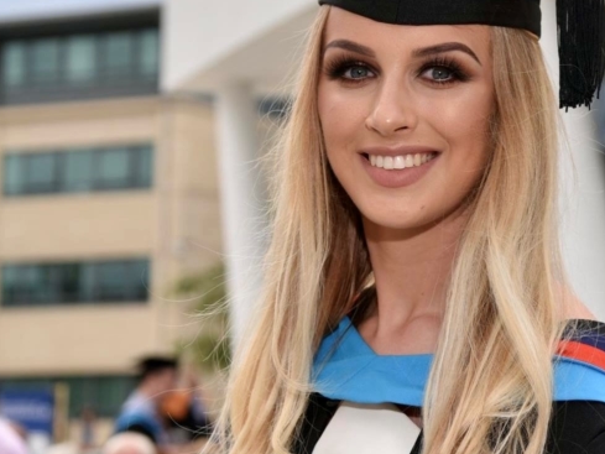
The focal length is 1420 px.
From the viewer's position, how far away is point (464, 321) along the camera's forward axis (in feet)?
5.65

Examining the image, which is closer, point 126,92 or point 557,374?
point 557,374

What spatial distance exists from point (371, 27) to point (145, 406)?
7.31 metres

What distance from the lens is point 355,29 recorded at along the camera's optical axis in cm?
186

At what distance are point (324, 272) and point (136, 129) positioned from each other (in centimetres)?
4163

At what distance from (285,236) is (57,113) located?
141 ft

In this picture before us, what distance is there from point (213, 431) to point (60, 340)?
4270 centimetres

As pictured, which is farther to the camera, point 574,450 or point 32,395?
point 32,395

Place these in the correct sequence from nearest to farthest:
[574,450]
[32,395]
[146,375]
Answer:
[574,450], [146,375], [32,395]

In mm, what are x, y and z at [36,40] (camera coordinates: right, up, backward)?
(-8416, 5939, -45638)

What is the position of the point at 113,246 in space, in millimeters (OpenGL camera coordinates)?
(-5730, -589, -43814)

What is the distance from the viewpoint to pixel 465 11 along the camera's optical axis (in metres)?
1.80

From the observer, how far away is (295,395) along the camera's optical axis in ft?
6.25

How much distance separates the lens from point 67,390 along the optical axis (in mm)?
42989

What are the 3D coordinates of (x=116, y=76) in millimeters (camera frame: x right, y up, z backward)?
(-5757, 4704, -44598)

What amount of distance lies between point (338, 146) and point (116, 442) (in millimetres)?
5466

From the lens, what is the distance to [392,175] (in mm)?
1820

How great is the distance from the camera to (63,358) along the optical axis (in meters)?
43.9

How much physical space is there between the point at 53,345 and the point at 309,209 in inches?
1689

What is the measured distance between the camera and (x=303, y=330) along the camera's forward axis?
6.40 feet

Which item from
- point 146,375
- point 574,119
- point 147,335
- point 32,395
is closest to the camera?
point 574,119

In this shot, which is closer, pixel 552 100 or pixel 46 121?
pixel 552 100

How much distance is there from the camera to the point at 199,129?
1677 inches
